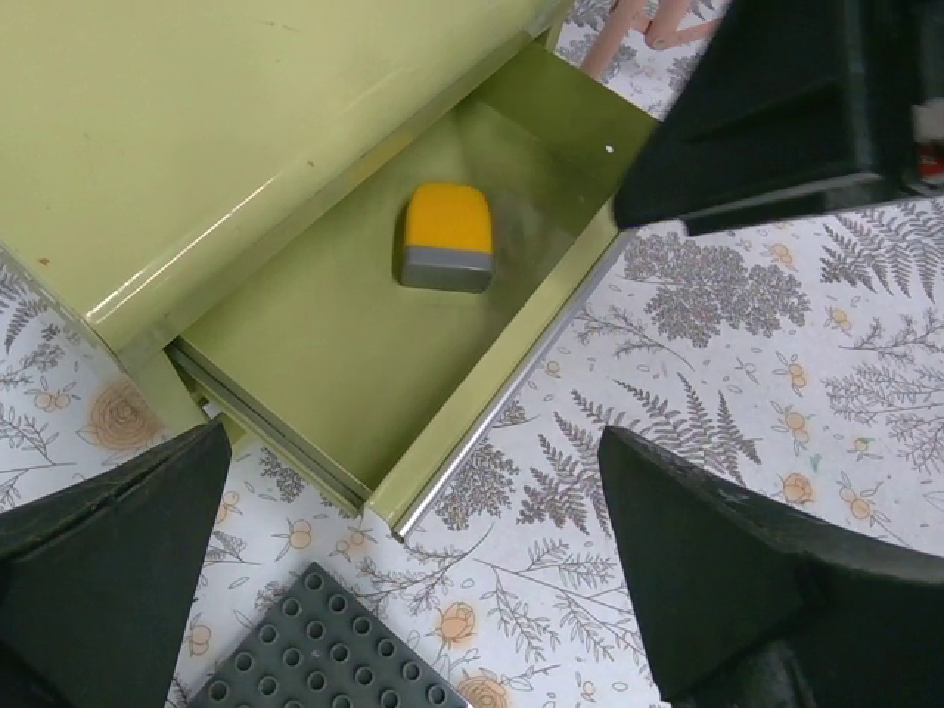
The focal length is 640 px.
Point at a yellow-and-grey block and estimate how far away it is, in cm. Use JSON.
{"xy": [450, 250], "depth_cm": 30.2}
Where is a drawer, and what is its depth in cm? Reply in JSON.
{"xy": [368, 369], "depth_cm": 29.2}
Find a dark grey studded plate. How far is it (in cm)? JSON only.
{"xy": [319, 660], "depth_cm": 30.5}
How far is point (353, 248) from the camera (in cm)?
31.6
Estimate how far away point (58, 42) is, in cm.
21.2
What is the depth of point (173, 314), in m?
0.204
